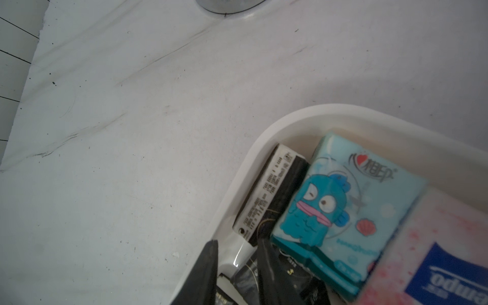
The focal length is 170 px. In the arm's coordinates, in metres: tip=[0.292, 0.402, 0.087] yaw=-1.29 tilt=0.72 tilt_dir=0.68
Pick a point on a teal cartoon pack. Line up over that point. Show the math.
Teal cartoon pack: at (356, 195)
Going straight down, the gripper lands at: (247, 241)
Offset right in the image ≈ 0.063 m
Offset up in the image ≈ 0.029 m
Image right, in the arm's axes = (cos(yaw), sin(yaw)) = (cos(-1.29), sin(-1.29)) = (0.277, -0.961)
Image up, in the arm's axes = (-sin(yaw), cos(yaw)) = (0.961, 0.277)
Move = offset right · image right + offset up · image up = 0.063 · (0.277, -0.961) + 0.029 · (0.961, 0.277) = (0.045, -0.053) m
Target = tip + move = (0.292, 0.402) + (0.045, -0.053) = (0.337, 0.349) m
Distance to move = √(0.045² + (-0.053)²) = 0.070 m
Lined up before moving (within 0.02 m)? 0.070 ≥ 0.02, so no
